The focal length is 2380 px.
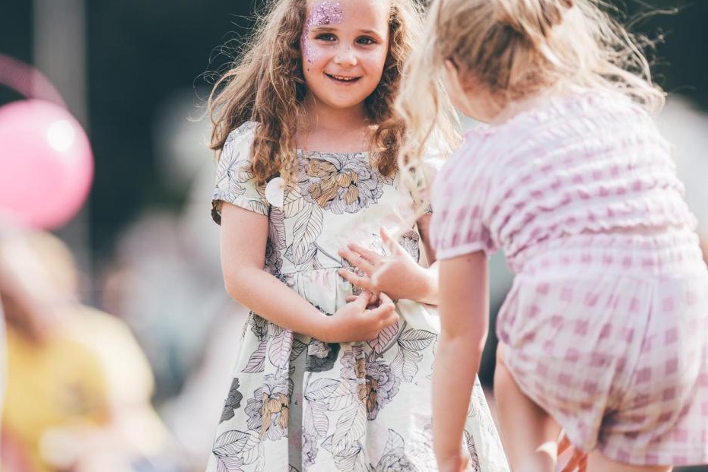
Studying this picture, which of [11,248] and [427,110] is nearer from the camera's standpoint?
[427,110]

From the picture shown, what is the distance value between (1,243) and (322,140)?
448 cm

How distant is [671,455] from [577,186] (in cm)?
60

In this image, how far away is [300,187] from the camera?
630 cm

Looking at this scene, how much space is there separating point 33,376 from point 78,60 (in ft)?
73.5

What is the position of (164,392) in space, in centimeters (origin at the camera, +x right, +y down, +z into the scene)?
(-167, 138, 2093)

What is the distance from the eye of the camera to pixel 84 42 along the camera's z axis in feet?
113

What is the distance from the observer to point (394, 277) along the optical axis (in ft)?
19.8

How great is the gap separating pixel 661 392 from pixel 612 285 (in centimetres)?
25

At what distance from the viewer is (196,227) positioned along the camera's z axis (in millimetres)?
27470

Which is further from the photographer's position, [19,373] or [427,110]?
[19,373]

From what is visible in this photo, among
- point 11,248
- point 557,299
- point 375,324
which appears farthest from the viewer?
point 11,248

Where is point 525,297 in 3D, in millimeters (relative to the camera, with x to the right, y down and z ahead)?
(367, 132, 5088)

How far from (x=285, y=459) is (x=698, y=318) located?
1348 millimetres

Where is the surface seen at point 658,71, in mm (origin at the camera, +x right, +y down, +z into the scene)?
(3642, -1976, 28516)

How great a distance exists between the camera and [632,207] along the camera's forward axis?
5047 millimetres

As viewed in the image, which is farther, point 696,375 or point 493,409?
point 493,409

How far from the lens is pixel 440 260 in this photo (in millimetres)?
5330

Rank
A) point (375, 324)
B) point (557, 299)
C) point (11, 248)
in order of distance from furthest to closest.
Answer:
point (11, 248)
point (375, 324)
point (557, 299)

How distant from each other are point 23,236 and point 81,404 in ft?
5.80

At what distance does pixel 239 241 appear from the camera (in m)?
6.26

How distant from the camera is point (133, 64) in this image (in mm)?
34906

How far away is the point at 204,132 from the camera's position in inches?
294
